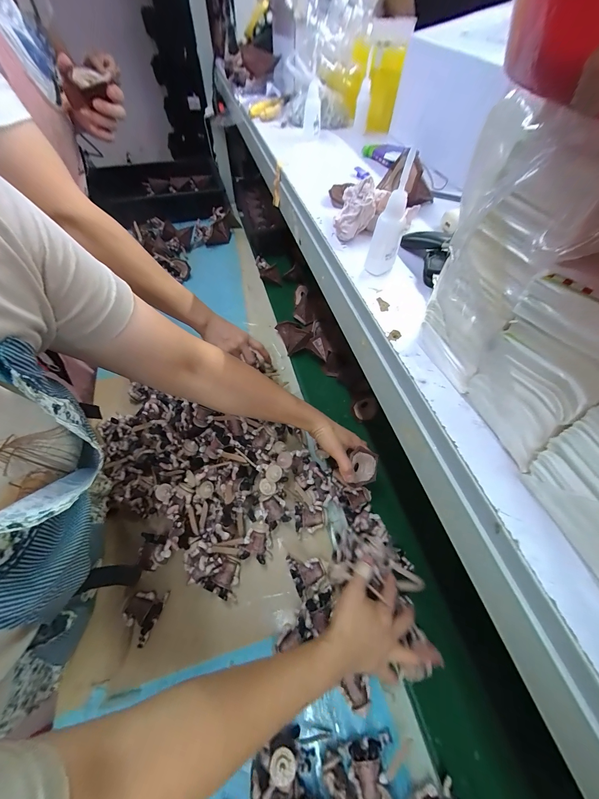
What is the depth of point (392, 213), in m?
0.24
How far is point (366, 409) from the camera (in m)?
0.59
